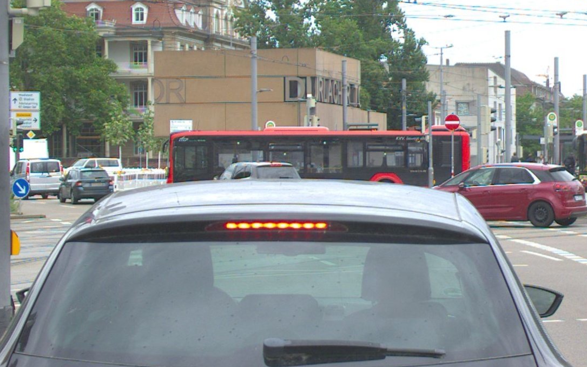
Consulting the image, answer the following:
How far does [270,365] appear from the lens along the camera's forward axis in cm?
424

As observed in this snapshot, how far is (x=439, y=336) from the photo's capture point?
4.36 m

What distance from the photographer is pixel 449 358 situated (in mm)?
4524

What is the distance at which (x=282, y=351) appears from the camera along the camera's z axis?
4.34 meters
